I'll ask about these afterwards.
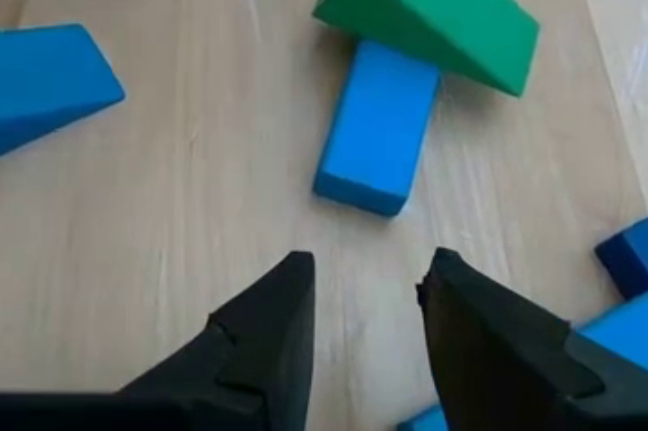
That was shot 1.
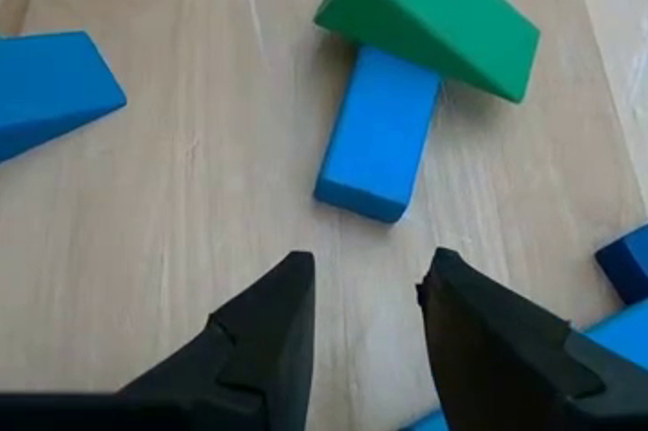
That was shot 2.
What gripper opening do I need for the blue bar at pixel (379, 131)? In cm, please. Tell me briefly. My estimate is 2.4 centimeters.
